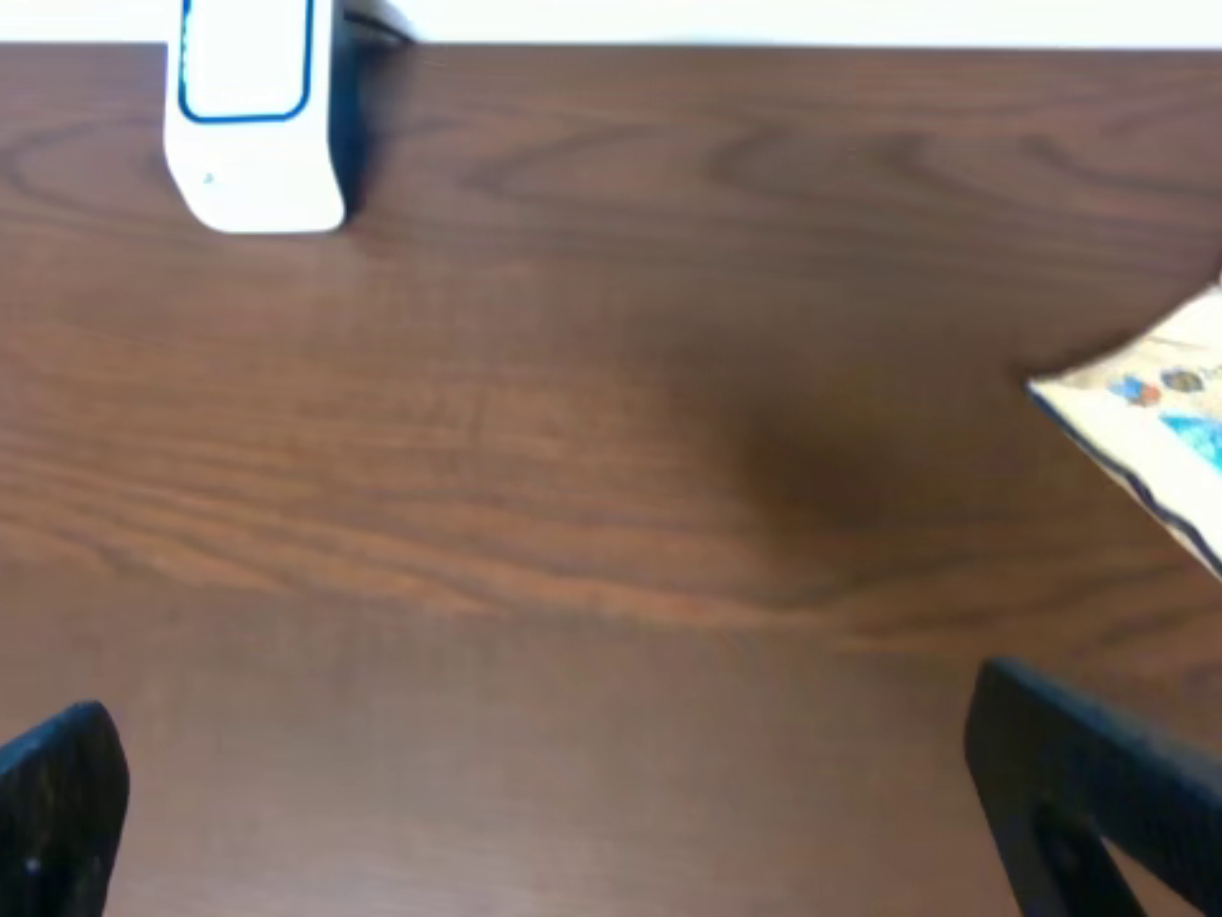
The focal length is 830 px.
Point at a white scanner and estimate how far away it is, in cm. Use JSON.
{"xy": [250, 49], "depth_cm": 41.8}
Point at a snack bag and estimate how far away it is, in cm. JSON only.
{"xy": [1205, 411], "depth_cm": 33.4}
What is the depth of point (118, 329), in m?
0.459
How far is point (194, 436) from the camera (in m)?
0.429
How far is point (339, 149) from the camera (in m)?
0.443
